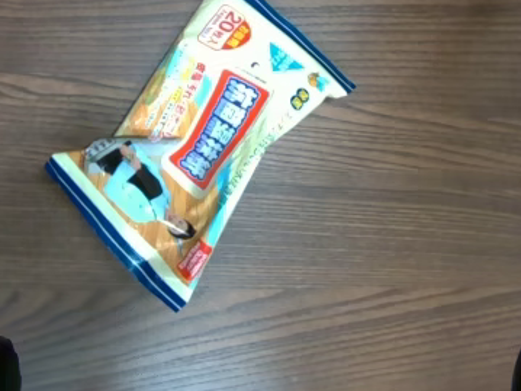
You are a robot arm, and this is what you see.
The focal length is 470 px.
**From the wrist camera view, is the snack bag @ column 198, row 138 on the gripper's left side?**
yep

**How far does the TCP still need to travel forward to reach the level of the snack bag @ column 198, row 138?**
The snack bag @ column 198, row 138 is 26.2 centimetres ahead.

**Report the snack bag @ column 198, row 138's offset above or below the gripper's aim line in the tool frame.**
Go 4.2 centimetres down.

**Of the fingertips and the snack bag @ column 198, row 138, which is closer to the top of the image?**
The snack bag @ column 198, row 138 is closer to the top edge than the fingertips.

